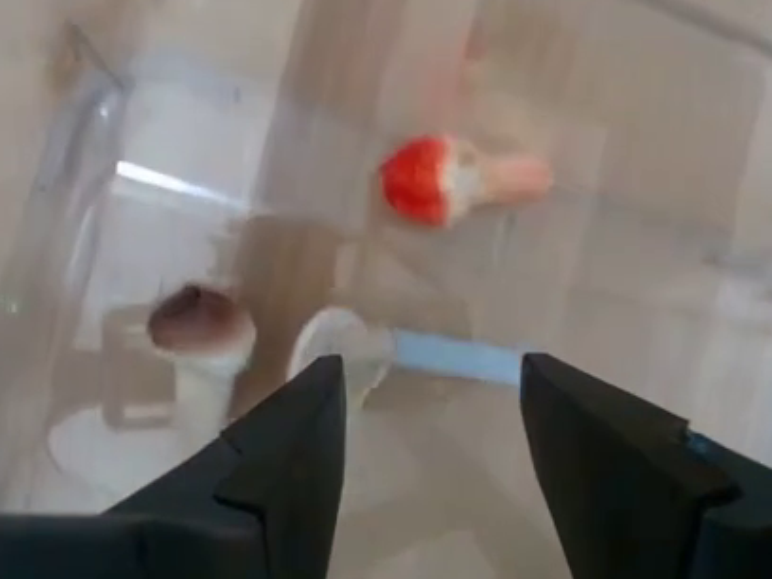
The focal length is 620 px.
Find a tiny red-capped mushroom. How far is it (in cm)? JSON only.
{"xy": [439, 178], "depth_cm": 14.8}
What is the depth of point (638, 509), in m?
0.07
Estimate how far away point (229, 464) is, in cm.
6.7
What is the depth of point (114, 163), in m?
0.16
